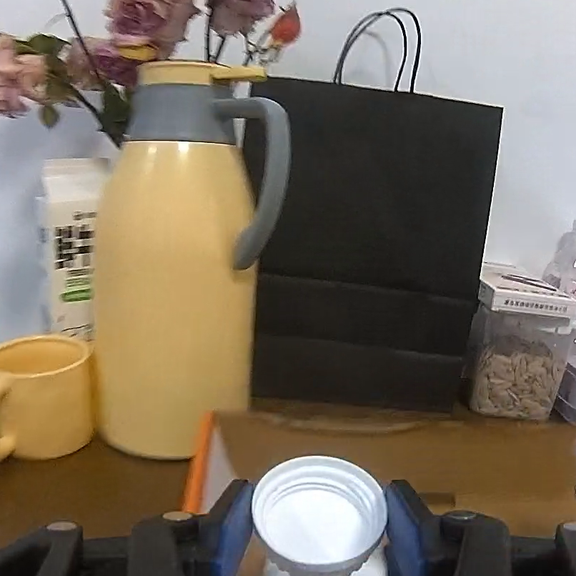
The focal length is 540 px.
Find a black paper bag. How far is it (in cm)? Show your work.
Pixel: (375, 242)
Endpoints: (352, 406), (380, 89)
Size in pixels = sqrt((380 - 352)**2 + (406 - 89)**2) = 318 px
True size ~ 32.7 cm
Distance from the camera = focal length * true size / size in pixels = 540 * 32.7 / 318 = 55.5 cm
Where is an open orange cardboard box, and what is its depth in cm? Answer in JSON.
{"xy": [198, 483], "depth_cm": 27.8}
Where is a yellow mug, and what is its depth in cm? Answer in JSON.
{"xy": [36, 410], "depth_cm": 37.7}
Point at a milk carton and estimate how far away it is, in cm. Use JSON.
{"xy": [71, 242], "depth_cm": 43.9}
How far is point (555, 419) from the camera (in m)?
0.576
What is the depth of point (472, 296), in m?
0.528
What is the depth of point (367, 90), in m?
0.474
